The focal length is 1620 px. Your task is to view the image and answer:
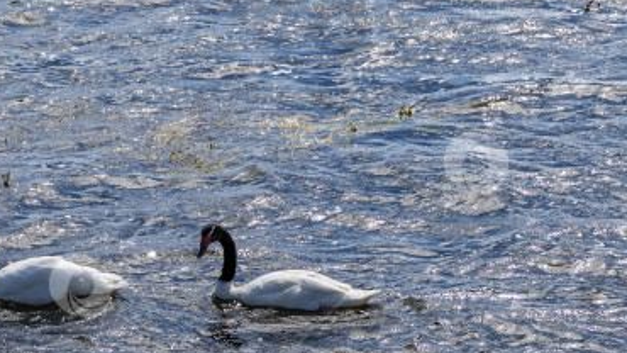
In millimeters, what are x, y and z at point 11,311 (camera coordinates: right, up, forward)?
(-2831, -1264, 15039)

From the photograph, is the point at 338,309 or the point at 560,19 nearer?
the point at 338,309

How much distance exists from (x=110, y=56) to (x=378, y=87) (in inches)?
154

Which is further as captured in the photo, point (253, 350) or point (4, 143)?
point (4, 143)

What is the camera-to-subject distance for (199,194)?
699 inches

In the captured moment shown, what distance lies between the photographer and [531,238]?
16.3 meters

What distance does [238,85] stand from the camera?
70.2 feet

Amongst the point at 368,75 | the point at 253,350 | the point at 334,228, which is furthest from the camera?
the point at 368,75

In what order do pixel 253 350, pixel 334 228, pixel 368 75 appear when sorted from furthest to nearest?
pixel 368 75 > pixel 334 228 > pixel 253 350

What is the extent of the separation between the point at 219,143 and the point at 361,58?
152 inches

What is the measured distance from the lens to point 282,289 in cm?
1473

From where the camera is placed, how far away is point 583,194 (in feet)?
57.6

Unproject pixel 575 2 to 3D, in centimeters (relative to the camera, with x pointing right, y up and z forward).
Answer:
(388, 258, 2456)

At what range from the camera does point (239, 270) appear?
15.8 meters

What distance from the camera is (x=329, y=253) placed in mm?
16145

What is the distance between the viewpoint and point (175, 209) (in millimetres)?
17311

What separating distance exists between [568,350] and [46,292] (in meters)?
4.74

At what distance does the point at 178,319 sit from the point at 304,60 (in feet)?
27.5

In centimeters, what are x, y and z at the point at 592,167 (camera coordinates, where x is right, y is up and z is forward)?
(309, 10, 1835)

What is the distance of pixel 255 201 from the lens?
1754 cm

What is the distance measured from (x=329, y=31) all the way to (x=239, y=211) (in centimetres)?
689

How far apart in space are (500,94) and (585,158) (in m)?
2.50

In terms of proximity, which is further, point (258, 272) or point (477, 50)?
point (477, 50)
